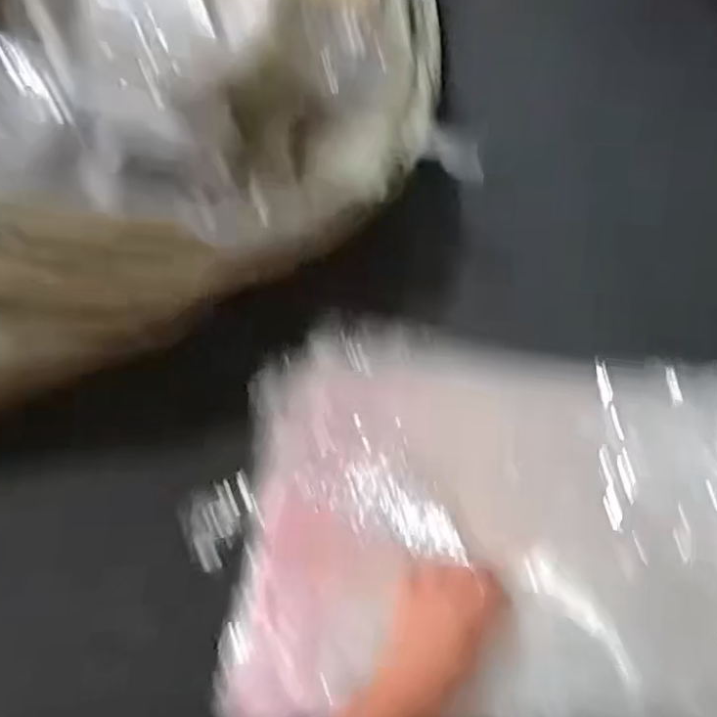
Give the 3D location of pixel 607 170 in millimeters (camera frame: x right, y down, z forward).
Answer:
(297, -223, 758)

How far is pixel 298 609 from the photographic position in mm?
554

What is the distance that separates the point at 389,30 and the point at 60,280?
1.295ft

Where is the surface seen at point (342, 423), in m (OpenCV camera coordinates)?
(-0.009, 0.055, 0.570)

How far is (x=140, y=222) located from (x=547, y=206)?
1.618ft

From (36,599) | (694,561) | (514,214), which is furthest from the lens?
(514,214)

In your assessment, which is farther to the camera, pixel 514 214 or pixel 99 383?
pixel 514 214

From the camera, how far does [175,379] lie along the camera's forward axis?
28.10 inches

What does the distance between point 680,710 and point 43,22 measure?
697 mm

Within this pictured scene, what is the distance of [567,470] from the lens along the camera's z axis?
55.0 cm

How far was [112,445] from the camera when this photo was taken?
2.252 ft

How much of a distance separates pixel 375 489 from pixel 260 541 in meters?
0.10

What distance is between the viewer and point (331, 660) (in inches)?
21.24

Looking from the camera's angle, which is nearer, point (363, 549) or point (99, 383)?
point (363, 549)

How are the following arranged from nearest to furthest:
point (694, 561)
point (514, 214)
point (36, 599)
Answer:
point (694, 561) < point (36, 599) < point (514, 214)

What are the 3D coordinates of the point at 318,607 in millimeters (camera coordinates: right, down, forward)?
(-29, 202, 552)

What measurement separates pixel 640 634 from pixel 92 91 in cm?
59.3

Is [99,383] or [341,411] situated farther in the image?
[99,383]

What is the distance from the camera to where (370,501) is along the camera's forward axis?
0.56 m

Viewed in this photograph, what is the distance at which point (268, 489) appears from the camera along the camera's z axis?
570 millimetres

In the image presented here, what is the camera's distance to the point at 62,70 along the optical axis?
554 mm

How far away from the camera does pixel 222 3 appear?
62.9 cm

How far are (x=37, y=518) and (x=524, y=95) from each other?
684 mm
